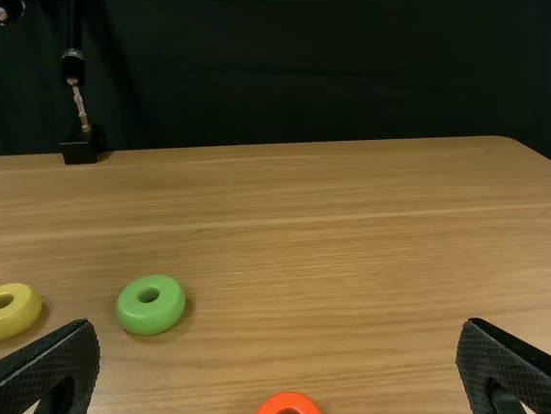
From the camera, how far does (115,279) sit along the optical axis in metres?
0.343

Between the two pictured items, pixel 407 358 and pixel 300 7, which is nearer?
pixel 407 358

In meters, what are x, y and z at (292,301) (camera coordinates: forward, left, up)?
(0.317, -0.015, -0.080)

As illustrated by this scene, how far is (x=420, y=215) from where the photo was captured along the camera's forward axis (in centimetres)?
43.0

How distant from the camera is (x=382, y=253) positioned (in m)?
0.372

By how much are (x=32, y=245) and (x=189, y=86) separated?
388mm

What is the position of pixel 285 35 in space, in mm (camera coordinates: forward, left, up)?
(625, -16, 289)

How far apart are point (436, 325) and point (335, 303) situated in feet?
0.263

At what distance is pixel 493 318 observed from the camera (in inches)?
11.75

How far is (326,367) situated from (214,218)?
0.717 ft

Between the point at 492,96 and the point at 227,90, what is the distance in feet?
1.587

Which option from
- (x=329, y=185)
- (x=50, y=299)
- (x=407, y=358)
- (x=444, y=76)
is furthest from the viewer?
(x=444, y=76)

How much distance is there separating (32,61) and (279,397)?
0.678 m

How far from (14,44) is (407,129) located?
2.293 ft

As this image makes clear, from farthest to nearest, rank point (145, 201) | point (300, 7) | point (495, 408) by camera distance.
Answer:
point (300, 7) > point (145, 201) > point (495, 408)

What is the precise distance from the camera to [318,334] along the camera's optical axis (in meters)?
0.287

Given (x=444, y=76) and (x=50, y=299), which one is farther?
(x=444, y=76)

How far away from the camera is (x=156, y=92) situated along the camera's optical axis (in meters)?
0.667

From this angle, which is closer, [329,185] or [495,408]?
[495,408]

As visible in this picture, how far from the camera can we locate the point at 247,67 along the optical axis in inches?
25.52

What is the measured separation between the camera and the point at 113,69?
2.121ft

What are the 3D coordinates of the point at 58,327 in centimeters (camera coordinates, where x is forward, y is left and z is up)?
(29.5, 17.2, -9.6)

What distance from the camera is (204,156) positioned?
571mm
